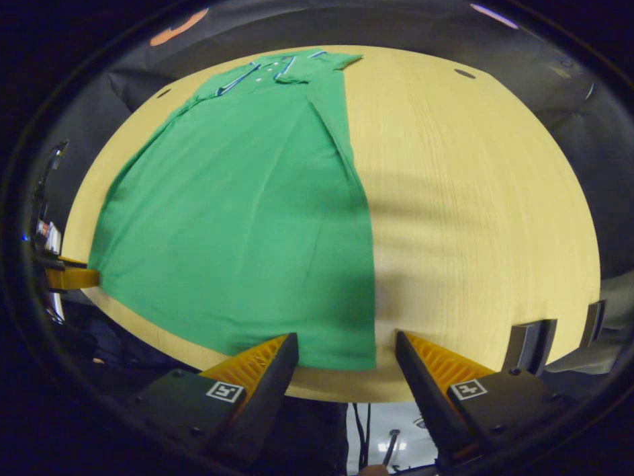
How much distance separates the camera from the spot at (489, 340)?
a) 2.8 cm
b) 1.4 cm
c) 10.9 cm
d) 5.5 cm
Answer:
c) 10.9 cm
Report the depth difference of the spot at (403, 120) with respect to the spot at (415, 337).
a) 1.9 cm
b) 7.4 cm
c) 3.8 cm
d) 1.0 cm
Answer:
b) 7.4 cm
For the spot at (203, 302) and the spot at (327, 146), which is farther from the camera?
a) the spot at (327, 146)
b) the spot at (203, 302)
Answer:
a) the spot at (327, 146)
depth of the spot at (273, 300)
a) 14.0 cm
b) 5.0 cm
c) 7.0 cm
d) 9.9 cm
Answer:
a) 14.0 cm
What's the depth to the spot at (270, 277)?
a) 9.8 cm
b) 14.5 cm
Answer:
b) 14.5 cm
